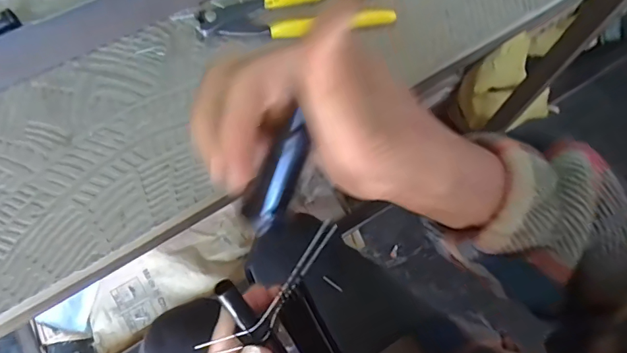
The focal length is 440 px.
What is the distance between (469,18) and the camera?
39.8 centimetres

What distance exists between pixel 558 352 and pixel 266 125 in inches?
10.66

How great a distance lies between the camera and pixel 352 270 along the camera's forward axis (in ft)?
1.772

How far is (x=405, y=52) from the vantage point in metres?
0.377

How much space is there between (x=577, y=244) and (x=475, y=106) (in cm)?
95.2

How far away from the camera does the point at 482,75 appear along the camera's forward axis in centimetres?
110.1

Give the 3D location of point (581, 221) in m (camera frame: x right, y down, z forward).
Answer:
(0.131, 0.022, 0.230)

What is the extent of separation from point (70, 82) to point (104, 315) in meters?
0.720

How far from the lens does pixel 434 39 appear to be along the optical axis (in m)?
0.387

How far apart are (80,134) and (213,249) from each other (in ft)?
2.306

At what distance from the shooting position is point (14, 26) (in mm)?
344

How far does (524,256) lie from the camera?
9.35 inches

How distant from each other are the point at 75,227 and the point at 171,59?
0.502 feet

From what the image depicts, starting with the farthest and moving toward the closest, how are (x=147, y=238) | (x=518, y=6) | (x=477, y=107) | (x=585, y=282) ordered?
(x=477, y=107) > (x=518, y=6) > (x=147, y=238) > (x=585, y=282)

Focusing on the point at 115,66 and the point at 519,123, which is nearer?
the point at 115,66

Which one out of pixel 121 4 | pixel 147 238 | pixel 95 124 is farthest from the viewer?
pixel 121 4

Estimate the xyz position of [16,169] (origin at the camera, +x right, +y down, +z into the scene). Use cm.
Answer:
(-22.0, -0.5, 30.2)

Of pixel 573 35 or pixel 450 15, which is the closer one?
pixel 450 15

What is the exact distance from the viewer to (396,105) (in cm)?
18.1

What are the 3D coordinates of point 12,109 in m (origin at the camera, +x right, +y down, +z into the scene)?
(-0.238, -0.053, 0.323)

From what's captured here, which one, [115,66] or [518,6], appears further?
[518,6]

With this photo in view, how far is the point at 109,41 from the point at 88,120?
78 millimetres

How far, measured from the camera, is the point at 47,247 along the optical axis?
28.2cm
